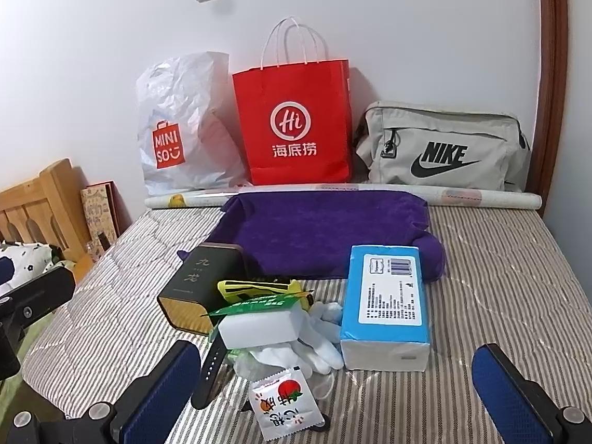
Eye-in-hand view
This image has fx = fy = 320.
The red bag at column 294, row 108 is fixed in place; which horizontal direction should the blue tissue pack be shifted to reach it? Return JSON. -> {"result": "left"}
Given the location of the purple cloth at column 299, row 234, what camera-frame translation (left/right, up/down, forward/back) would bring the blue tissue pack at column 383, row 333 to it? Report lengths in mm. No need to be exact. Positive means right and down and forward. Return JSON. -> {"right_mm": -108, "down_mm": -108, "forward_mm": 245}
Is the blue tissue pack small enough across to fit between gripper fingers set to 50 mm? Return JSON. -> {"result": false}
To get the red bag at column 294, row 108 over to the blue tissue pack, would it have to move closer to the camera or farther from the camera? Return JSON. -> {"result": "closer"}
In the photo, compared with the purple cloth at column 299, row 234, is the red bag at column 294, row 108 down or up? Return JSON. -> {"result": "up"}
